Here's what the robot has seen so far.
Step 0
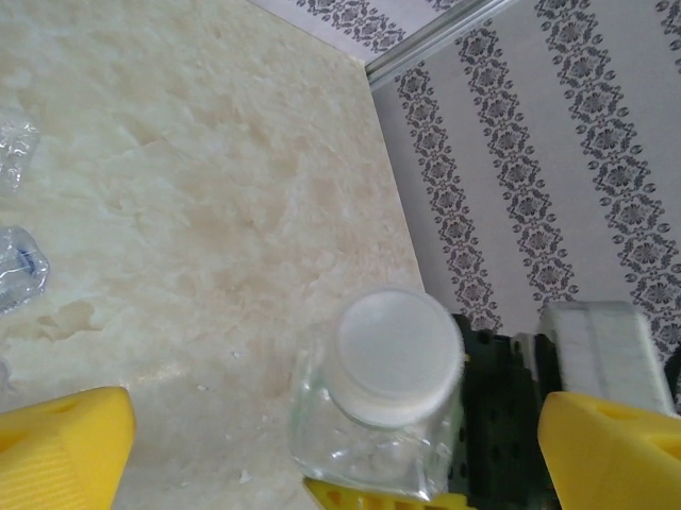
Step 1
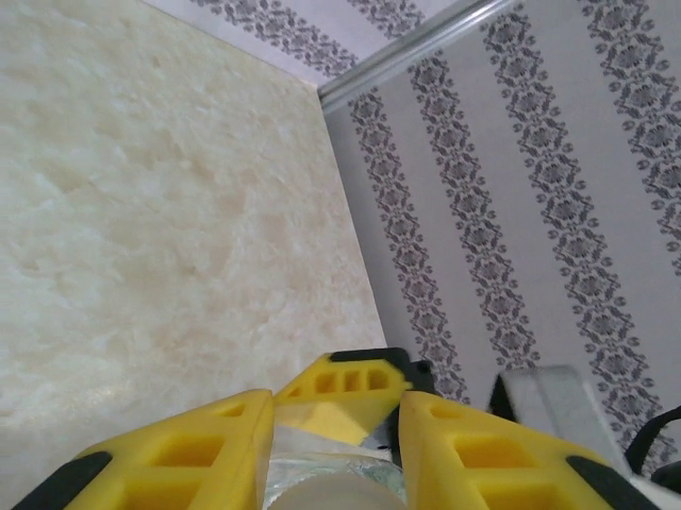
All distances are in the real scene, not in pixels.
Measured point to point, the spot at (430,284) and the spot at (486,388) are 20.0 centimetres apart.
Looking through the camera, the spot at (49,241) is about 34.9 centimetres away.
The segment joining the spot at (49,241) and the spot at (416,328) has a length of 59.5 centimetres.
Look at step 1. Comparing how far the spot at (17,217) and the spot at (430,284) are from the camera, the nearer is the spot at (17,217).
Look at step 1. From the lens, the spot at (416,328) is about 77.3 centimetres away.
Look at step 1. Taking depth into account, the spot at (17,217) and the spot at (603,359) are 73.3 centimetres apart.
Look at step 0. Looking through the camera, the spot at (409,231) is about 83.6 centimetres away.
